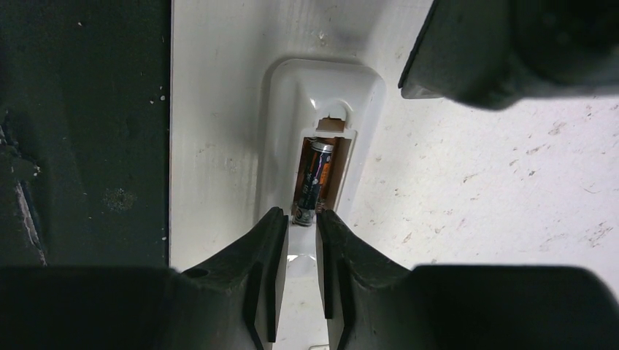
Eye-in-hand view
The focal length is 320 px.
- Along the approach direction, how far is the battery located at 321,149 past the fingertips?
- 1.6 cm
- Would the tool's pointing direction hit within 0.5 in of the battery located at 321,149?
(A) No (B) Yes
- A
